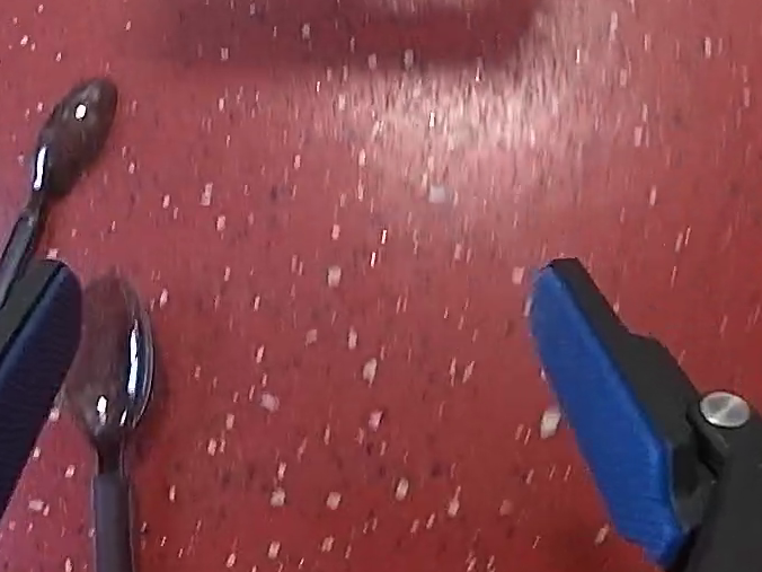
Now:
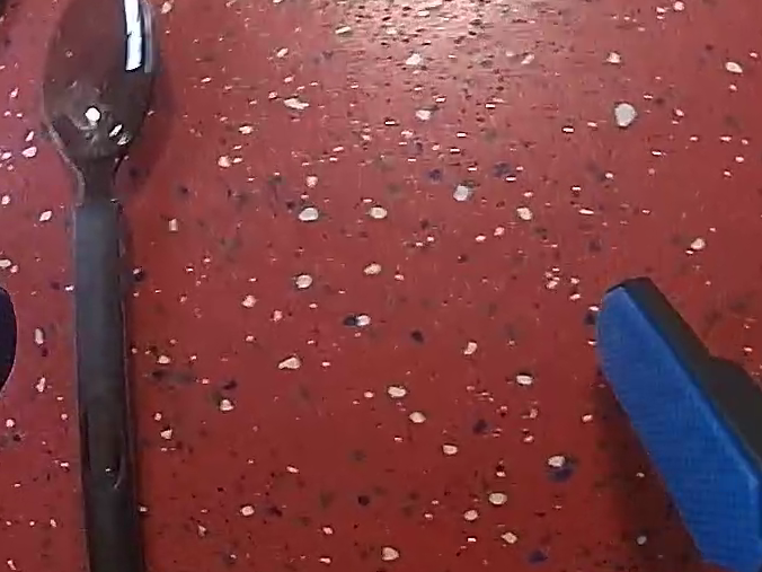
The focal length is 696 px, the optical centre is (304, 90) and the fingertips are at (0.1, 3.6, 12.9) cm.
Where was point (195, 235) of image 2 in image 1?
[189, 505]
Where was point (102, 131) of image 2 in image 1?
[110, 418]
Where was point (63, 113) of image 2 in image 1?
[78, 405]
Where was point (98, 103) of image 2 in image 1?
[106, 393]
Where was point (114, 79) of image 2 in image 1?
[119, 374]
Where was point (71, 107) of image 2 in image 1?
[84, 402]
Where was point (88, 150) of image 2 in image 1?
[99, 433]
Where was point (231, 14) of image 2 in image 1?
[218, 312]
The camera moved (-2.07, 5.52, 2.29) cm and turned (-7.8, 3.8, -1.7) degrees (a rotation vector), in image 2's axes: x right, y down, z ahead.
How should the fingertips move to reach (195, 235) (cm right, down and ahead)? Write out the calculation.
Same point in image 1: (189, 505)
Lens distortion: too large to triangulate
Depth by eye ≈ 14.9 cm
Right of the camera = (x - centre x) · depth / focal length = (195 - 304) · 14.9 / 696 = -2.3 cm
Down from the camera = (y - centre y) · depth / focal length = (235 - 90) · 14.9 / 696 = 3.1 cm
Offset = (right, down, depth) - fingertips = (-2.3, 3.1, 14.9) - (0.1, 3.6, 12.9) = (-2.4, -0.5, 2.0) cm
Between the fingers? no
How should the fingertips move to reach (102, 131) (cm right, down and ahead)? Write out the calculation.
Same point in image 1: (110, 418)
Lens distortion: too large to triangulate
Depth by eye ≈ 15.6 cm
Right of the camera ≈ -4.7 cm
Down from the camera ≈ 0.9 cm
Offset = (right, down, depth) - fingertips = (-4.7, 0.9, 15.6) - (0.1, 3.6, 12.9) = (-4.8, -2.7, 2.7) cm
Between the fingers? no
